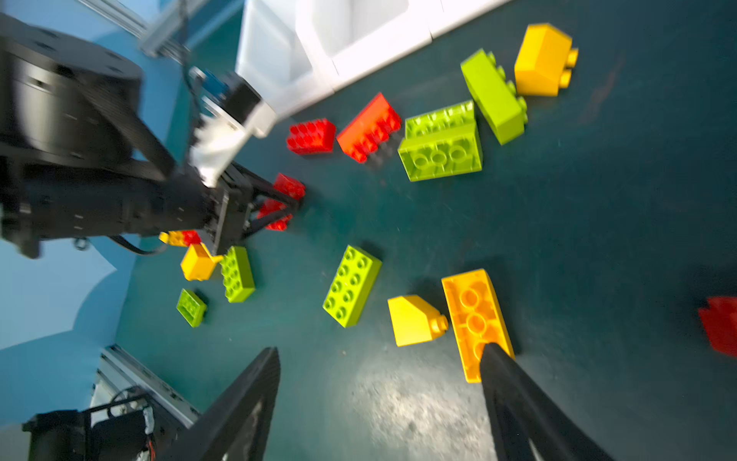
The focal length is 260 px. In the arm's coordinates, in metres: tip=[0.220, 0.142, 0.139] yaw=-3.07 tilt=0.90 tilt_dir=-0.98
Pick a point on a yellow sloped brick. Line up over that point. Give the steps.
Yellow sloped brick: pixel (415, 321)
Spot straight below the gripper: (457, 338)
Gap right in the image ≈ -0.027 m
Gap up in the image ≈ 0.010 m
Image right, in the arm's axes = (cos(yaw), sin(yaw)) = (cos(-3.07), sin(-3.07)) = (-0.997, -0.072)
Image up, in the arm's axes = (-sin(yaw), cos(yaw)) = (0.072, -0.997)
Move = gap right × image right + gap up × image up = -0.027 × (-0.997, -0.072) + 0.010 × (0.072, -0.997) = (0.028, -0.008) m
Target = tip + move = (0.220, 0.142) + (0.028, -0.008) = (0.248, 0.134) m
Distance to move = √(0.028² + (-0.008)²) = 0.029 m
Already lined up (within 0.02 m)? 0.029 ≥ 0.02, so no
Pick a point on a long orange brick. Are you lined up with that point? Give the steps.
Long orange brick: pixel (472, 315)
Spot straight below the gripper: (457, 338)
Gap right in the image ≈ 0.011 m
Gap up in the image ≈ 0.014 m
Image right, in the arm's axes = (cos(yaw), sin(yaw)) = (cos(-3.07), sin(-3.07)) = (-0.997, -0.072)
Image up, in the arm's axes = (-sin(yaw), cos(yaw)) = (0.072, -0.997)
Move = gap right × image right + gap up × image up = 0.011 × (-0.997, -0.072) + 0.014 × (0.072, -0.997) = (-0.010, -0.015) m
Target = tip + move = (0.220, 0.142) + (-0.010, -0.015) = (0.210, 0.127) m
Distance to move = √((-0.010)² + (-0.015)²) = 0.018 m
Lined up (within 0.02 m)? 0.018 < 0.02, so yes
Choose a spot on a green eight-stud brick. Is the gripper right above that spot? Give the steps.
Green eight-stud brick: pixel (351, 286)
Spot straight below the gripper: (457, 338)
Gap right in the image ≈ -0.095 m
Gap up in the image ≈ 0.036 m
Image right, in the arm's axes = (cos(yaw), sin(yaw)) = (cos(-3.07), sin(-3.07)) = (-0.997, -0.072)
Image up, in the arm's axes = (-sin(yaw), cos(yaw)) = (0.072, -0.997)
Move = gap right × image right + gap up × image up = -0.095 × (-0.997, -0.072) + 0.036 × (0.072, -0.997) = (0.097, -0.029) m
Target = tip + move = (0.220, 0.142) + (0.097, -0.029) = (0.317, 0.113) m
Distance to move = √(0.097² + (-0.029)²) = 0.101 m
Lined up (within 0.02 m)? 0.101 ≥ 0.02, so no
